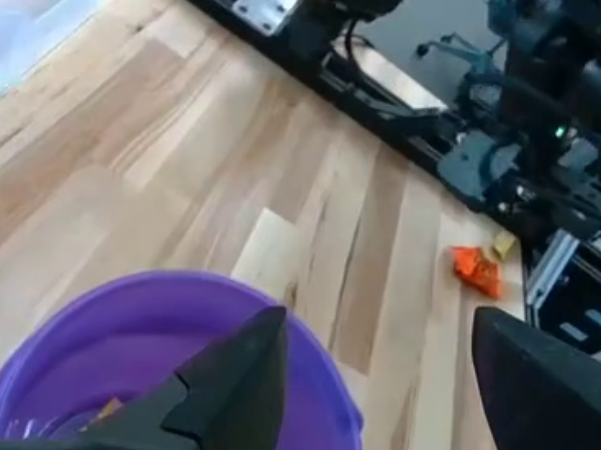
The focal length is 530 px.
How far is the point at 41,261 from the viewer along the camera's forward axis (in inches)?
13.22

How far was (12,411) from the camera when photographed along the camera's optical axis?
0.603 ft

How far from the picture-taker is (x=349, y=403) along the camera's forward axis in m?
0.254

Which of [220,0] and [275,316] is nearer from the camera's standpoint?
[275,316]

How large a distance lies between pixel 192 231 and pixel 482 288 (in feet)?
1.050

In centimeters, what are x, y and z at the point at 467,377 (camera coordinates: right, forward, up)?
(15.3, 47.0, -13.9)

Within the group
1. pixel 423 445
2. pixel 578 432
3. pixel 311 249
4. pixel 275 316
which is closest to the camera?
pixel 578 432

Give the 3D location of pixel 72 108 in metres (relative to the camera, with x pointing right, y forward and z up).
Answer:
(-0.171, 0.416, 0.088)

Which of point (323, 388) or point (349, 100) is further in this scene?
point (349, 100)

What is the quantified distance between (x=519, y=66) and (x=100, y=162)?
1.021ft

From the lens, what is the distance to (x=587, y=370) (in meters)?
0.072

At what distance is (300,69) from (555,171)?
30.3cm

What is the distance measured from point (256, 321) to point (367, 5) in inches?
20.00

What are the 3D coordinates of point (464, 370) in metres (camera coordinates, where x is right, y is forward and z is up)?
(0.151, 0.473, -0.134)

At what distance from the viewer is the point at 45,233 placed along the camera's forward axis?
13.69 inches

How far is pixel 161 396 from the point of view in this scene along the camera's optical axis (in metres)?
0.068

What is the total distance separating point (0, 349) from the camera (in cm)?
29.6

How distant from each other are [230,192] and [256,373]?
0.379 metres

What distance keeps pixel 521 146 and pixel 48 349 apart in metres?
0.351

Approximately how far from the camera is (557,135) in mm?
389

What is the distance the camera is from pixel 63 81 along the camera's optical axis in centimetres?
42.7

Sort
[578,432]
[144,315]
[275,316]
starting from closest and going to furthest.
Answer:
[578,432] → [275,316] → [144,315]

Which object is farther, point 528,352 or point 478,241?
point 478,241
